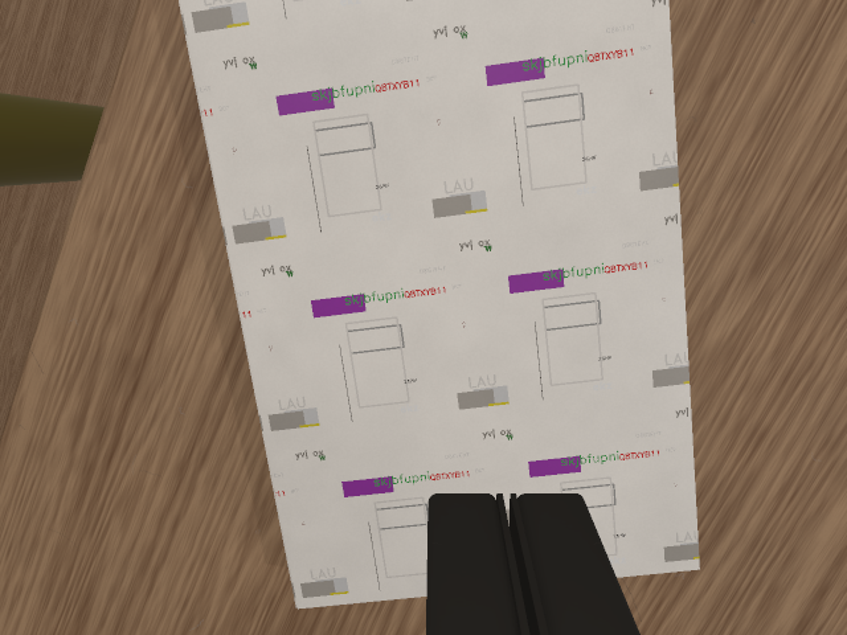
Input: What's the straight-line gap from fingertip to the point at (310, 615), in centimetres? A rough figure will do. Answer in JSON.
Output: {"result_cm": 27}
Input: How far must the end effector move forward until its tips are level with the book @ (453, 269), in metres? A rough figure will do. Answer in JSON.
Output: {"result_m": 0.17}
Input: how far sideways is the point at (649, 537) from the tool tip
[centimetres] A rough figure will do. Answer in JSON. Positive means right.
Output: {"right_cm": 8}
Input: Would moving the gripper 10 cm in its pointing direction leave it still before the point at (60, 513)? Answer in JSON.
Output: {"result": true}
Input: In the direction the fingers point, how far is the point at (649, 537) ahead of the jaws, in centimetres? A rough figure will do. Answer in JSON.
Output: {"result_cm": 17}
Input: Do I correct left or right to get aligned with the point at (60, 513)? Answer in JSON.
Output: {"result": "left"}
